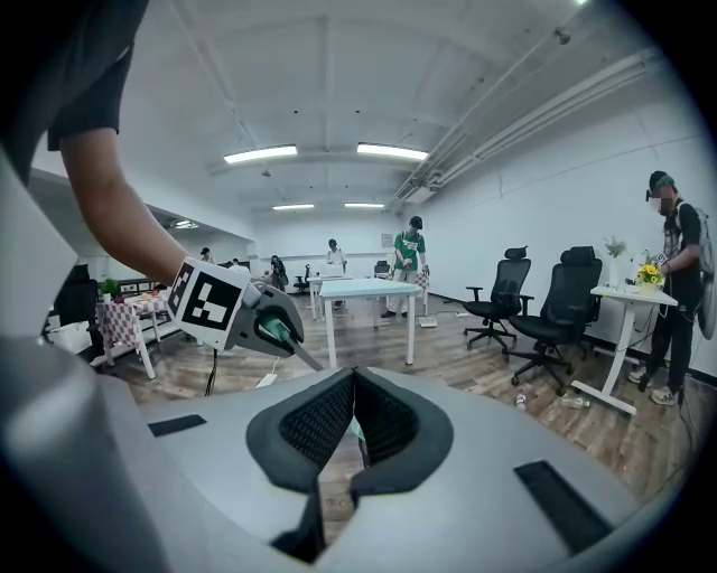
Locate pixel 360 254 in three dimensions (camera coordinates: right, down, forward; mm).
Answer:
(175, -1099, 6207)

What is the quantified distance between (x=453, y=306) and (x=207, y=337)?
4068 millimetres

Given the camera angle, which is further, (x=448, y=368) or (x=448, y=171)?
(x=448, y=171)

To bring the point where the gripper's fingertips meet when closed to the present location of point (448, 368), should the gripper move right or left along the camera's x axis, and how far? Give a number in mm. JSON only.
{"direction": "right", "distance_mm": 847}

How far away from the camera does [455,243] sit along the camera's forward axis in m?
3.648

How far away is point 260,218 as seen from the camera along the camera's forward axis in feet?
17.961

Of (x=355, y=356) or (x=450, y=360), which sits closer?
(x=450, y=360)

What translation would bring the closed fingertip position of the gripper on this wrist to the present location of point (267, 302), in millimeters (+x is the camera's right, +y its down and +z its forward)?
(-118, -27, 117)

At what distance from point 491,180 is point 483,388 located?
3.488 meters

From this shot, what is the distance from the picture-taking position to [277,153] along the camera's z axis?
2.143m

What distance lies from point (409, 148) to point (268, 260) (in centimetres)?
551.2

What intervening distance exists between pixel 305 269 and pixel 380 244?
9.630ft

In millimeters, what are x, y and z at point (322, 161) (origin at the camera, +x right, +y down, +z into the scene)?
(-732, -2696, 3206)

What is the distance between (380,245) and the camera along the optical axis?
246.35 inches

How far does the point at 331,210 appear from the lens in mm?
5814

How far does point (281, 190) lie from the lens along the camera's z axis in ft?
13.455

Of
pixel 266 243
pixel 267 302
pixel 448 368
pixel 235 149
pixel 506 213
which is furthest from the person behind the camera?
pixel 266 243

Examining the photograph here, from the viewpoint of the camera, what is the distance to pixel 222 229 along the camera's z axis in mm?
3616

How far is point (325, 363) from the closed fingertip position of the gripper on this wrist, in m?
1.681

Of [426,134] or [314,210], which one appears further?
[314,210]

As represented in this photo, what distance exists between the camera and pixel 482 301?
1.857 meters

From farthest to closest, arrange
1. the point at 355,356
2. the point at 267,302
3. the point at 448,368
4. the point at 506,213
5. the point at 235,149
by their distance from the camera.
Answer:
the point at 235,149, the point at 506,213, the point at 355,356, the point at 448,368, the point at 267,302

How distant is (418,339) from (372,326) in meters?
0.816

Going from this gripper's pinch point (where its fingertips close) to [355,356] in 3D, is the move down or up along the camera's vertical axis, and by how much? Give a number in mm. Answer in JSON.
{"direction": "down", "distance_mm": 716}

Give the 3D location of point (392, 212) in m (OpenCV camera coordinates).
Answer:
(1.430, -2.776, 6.127)

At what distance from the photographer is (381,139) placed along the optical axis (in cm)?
287.1

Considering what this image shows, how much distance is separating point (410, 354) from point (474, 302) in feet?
3.711
